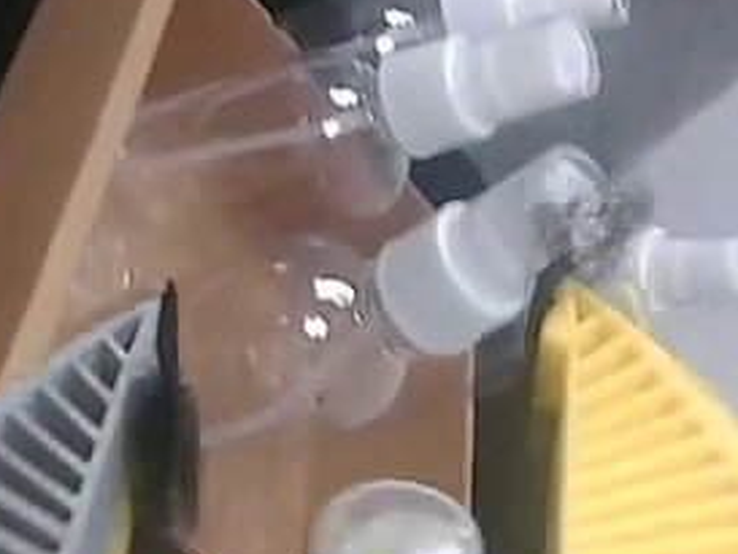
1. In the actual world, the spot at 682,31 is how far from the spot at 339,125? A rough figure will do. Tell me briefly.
Close to 23 cm.
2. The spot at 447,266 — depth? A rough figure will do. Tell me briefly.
21 cm.
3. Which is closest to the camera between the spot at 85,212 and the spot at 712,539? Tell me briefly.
That would be the spot at 712,539.
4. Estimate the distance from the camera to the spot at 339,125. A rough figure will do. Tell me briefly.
Roughly 26 cm.
